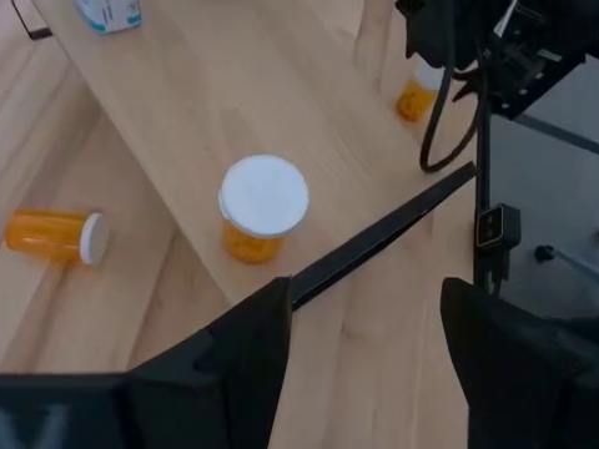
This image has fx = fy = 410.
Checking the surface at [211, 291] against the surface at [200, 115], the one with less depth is the surface at [200, 115].
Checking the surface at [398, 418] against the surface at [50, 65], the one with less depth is the surface at [398, 418].
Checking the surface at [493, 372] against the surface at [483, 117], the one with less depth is the surface at [493, 372].
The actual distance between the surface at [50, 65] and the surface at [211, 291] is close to 302 mm.
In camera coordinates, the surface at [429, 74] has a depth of 471 mm.
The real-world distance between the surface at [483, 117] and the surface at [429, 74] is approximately 143 mm.
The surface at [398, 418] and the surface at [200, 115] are 330 mm apart.
